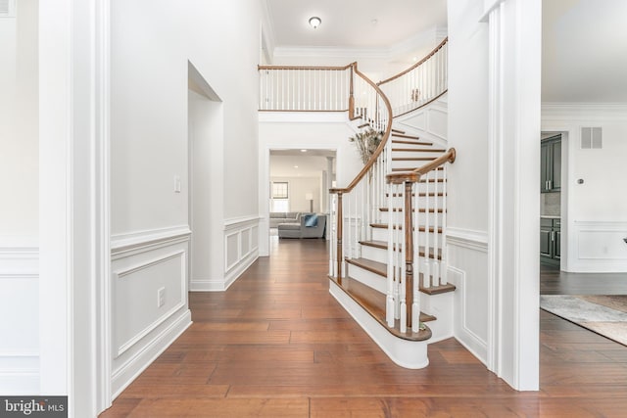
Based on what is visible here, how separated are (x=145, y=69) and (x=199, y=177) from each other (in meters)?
1.56

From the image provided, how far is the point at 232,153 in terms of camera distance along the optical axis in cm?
356

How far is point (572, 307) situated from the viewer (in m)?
2.70

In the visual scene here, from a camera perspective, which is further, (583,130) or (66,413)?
(583,130)

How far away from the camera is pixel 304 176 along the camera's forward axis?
1418 cm

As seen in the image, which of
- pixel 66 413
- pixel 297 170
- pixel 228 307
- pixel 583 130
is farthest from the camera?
pixel 297 170

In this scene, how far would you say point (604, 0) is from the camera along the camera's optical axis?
7.61 ft

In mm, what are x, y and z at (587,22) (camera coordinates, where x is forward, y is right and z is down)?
(2545, 2495, -1705)

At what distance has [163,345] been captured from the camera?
6.09 feet

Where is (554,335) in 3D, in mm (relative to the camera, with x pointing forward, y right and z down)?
(2104, 1811, 952)

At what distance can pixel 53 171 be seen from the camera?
115 centimetres

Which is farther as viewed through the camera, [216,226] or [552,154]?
[552,154]

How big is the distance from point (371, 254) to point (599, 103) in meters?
4.65

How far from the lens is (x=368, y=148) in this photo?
17.0 feet

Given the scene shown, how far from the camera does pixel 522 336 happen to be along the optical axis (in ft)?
4.73

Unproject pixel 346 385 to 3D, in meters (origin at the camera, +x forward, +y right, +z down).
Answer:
(1.49, 0.18, 0.94)

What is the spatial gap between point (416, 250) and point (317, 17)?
6027 millimetres

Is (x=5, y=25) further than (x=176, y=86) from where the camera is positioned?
No

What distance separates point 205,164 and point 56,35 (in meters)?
1.99

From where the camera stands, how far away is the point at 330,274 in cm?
310

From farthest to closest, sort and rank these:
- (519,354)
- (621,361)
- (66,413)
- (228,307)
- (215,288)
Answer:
1. (215,288)
2. (228,307)
3. (621,361)
4. (519,354)
5. (66,413)

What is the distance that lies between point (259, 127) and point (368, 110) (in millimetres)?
2161

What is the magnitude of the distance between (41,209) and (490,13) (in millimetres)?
2477
